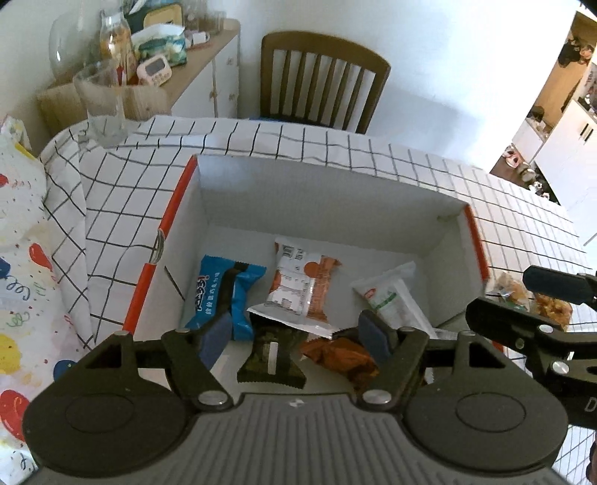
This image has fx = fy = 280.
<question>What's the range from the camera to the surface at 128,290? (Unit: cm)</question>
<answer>It's 25.3cm away.</answer>
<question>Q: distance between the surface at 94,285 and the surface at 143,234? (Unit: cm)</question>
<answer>8.4cm or so.</answer>
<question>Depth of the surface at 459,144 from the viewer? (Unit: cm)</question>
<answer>Somewhere near 104.0cm.</answer>
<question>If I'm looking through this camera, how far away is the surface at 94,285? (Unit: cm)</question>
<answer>Estimated at 24.8cm.</answer>
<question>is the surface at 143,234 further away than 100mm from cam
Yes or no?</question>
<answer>yes</answer>
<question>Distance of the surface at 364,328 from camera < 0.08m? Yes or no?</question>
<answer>no</answer>
